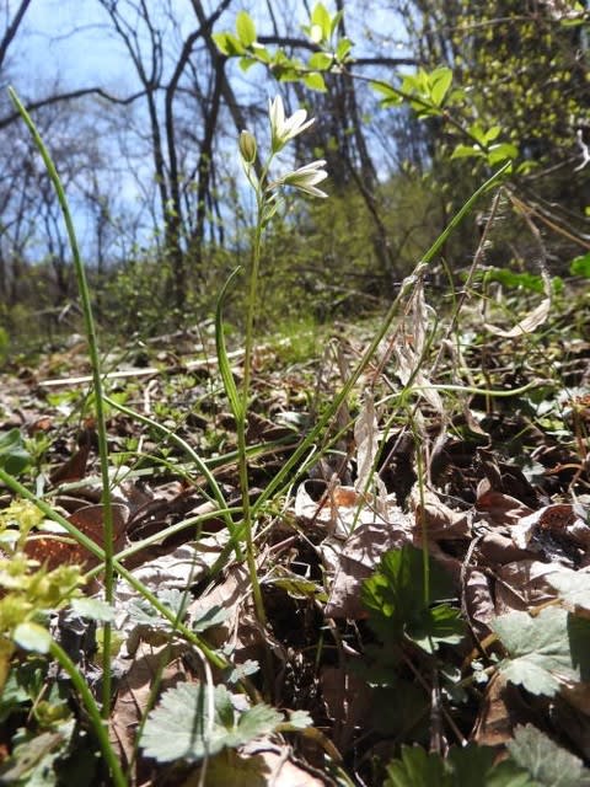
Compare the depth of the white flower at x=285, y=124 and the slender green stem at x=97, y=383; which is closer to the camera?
The slender green stem
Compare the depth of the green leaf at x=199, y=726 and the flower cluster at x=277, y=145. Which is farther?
The flower cluster
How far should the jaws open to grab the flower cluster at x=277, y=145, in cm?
Around 2.2 cm
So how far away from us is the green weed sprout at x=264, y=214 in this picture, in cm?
Around 18.5 cm
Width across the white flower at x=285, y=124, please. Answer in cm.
Around 1.3 cm
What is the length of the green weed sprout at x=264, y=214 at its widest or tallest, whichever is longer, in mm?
Around 135 mm
